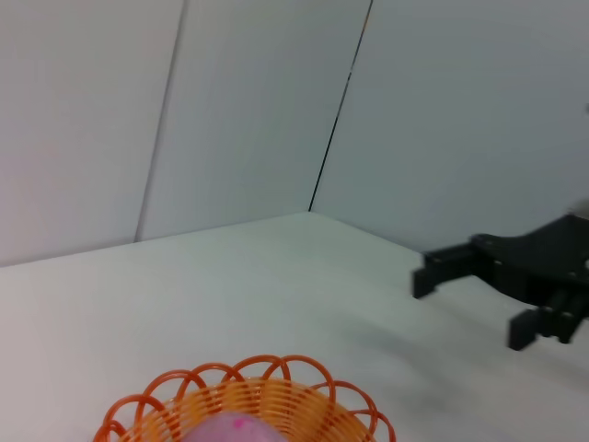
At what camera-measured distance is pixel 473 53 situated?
0.79 m

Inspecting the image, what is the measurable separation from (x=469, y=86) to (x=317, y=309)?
43.8cm

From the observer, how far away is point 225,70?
608mm

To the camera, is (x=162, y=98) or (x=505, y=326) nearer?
(x=162, y=98)

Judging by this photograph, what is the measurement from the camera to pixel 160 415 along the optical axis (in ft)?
0.96

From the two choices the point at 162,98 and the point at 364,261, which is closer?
the point at 162,98

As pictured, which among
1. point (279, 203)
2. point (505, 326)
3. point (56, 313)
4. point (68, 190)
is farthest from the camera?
point (279, 203)

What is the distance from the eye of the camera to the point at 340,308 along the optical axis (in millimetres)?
566

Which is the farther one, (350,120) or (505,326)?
(350,120)

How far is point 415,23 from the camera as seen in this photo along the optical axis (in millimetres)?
822

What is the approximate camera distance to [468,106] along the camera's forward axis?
80.2 centimetres

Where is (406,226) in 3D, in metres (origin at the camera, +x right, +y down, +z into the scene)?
(0.182, 0.005, 0.866)

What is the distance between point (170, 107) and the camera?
558mm

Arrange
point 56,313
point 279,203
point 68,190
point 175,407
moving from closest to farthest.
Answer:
1. point 175,407
2. point 56,313
3. point 68,190
4. point 279,203

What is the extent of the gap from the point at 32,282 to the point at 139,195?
148mm

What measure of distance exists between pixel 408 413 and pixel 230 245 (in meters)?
0.31

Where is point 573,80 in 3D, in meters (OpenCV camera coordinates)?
(0.373, -0.187, 0.740)

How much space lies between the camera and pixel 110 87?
1.603ft

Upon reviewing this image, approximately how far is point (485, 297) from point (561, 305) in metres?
0.40

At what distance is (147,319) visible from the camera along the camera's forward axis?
44.2 cm

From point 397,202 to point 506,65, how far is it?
24.3 centimetres

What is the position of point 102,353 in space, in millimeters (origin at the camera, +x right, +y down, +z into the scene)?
(-126, 88, 384)

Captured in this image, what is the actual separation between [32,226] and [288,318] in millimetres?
233
